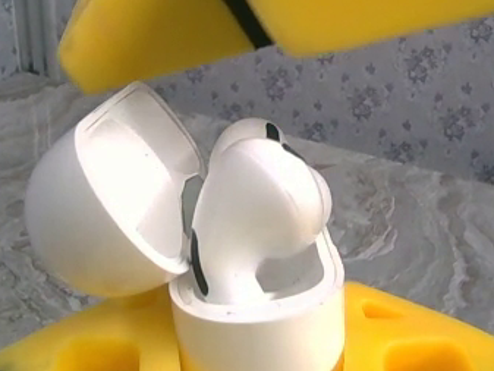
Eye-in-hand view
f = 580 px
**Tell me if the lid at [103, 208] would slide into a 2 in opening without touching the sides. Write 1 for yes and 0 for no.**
1

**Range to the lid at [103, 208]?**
0.06 m

